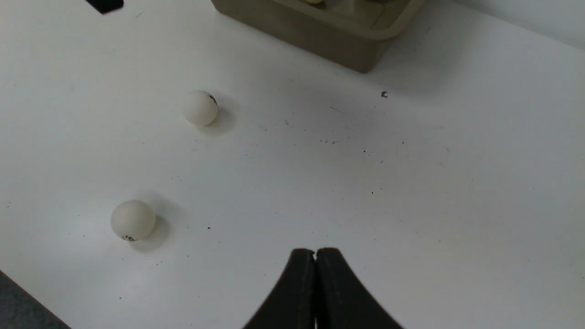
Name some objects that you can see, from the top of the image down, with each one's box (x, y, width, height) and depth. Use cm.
- olive green plastic bin: [212, 0, 212, 73]; 44.6 cm
- white ping pong ball: [183, 90, 35, 37]; 47.3 cm
- white ping pong ball: [111, 200, 45, 41]; 40.7 cm

